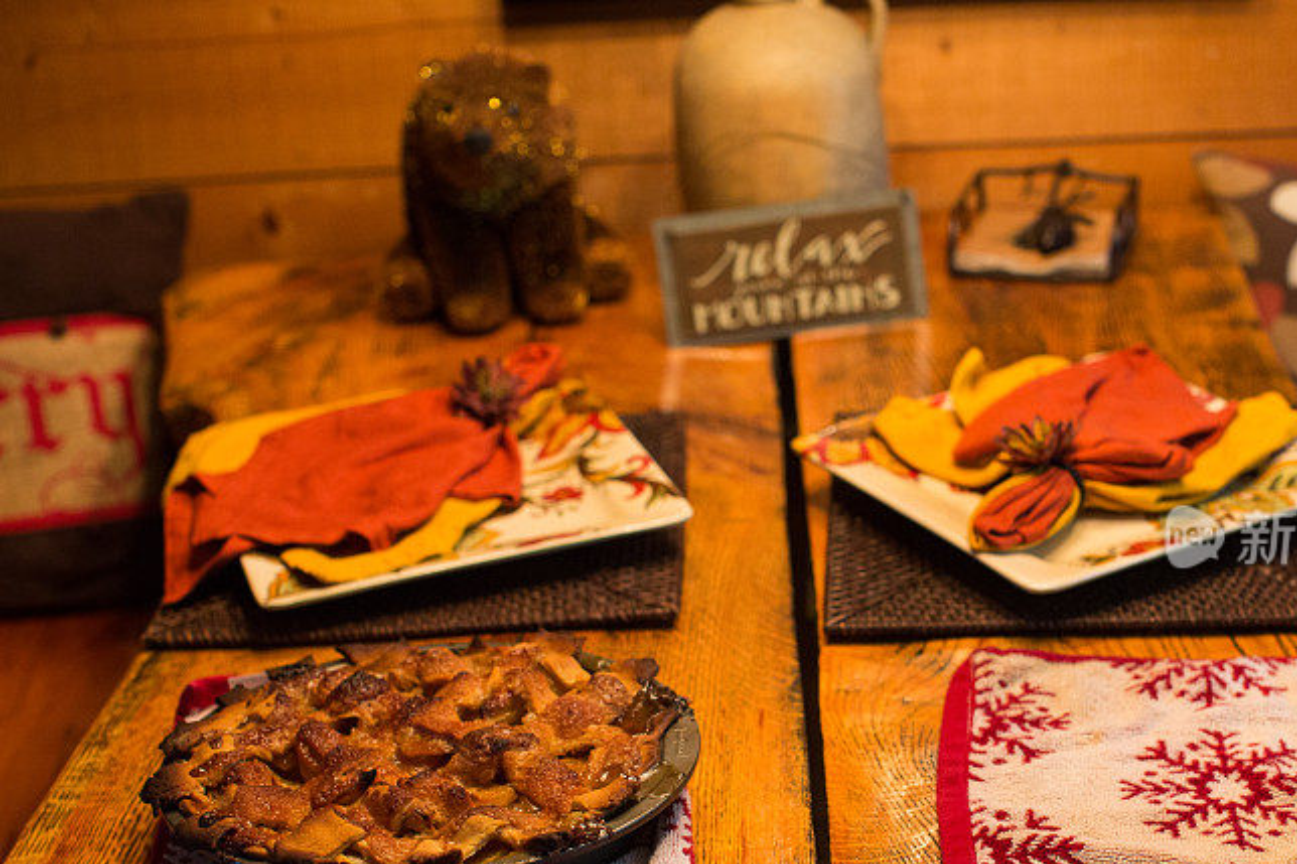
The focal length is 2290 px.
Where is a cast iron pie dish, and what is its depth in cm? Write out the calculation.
Location: (427, 776)
Endpoints: (146, 800), (697, 744)
Size in the image = √((697 − 146)² + (800 − 744)²) = 554 px
Actual size ≈ 25.9 cm
Depth = focal length × actual size / size in the image = 2290 × 25.9 / 554 = 107.1 cm
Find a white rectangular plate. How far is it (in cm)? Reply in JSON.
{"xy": [1090, 528], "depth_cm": 134.4}
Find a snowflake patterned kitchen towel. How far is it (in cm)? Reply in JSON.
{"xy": [1221, 796], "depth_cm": 112.0}
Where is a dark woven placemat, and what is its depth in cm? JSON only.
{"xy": [1132, 599], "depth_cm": 130.4}
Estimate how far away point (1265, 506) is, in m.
1.346
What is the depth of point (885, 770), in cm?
116.0
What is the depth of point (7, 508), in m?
1.765
